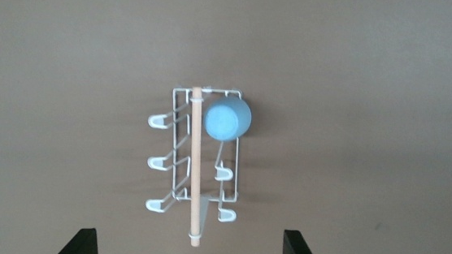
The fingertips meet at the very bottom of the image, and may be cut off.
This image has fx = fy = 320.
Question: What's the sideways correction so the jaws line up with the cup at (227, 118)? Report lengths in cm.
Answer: right: 3.6 centimeters

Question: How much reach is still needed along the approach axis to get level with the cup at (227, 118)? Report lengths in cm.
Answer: 31.1 centimeters

